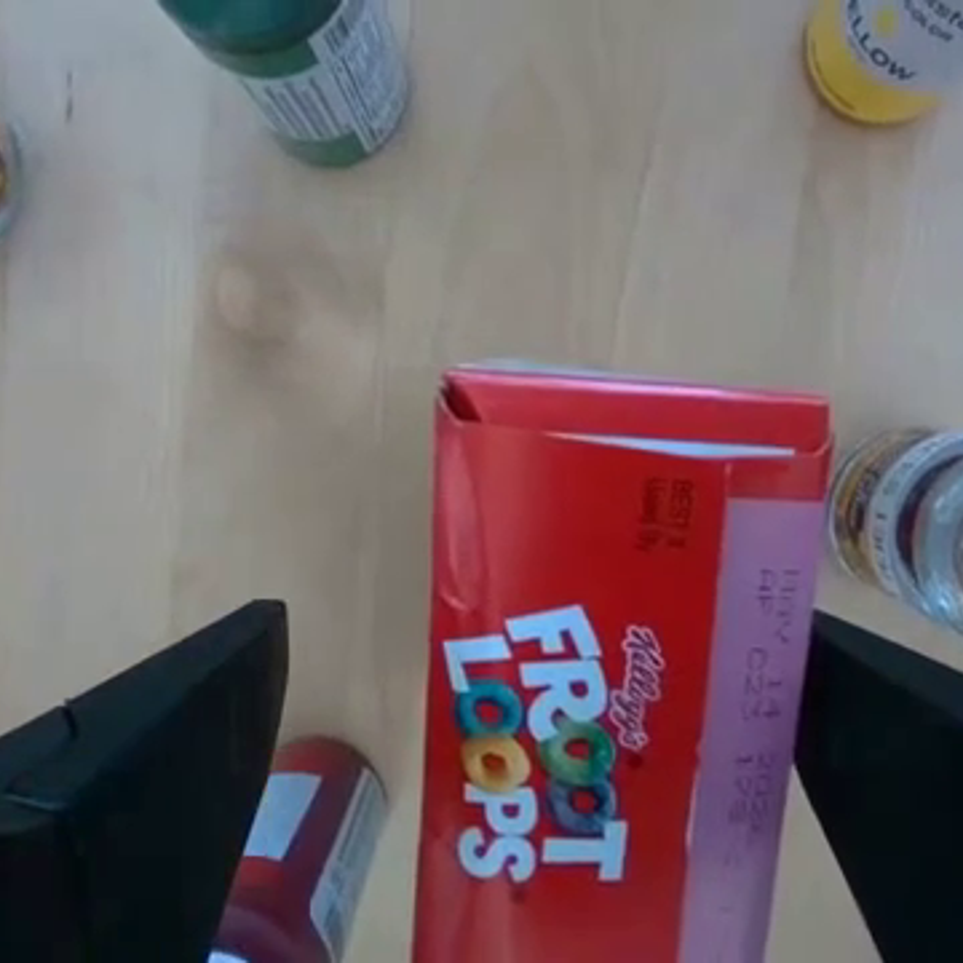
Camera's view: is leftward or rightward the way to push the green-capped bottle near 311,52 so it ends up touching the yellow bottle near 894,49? Rightward.
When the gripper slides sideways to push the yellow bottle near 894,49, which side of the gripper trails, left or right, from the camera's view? Left.
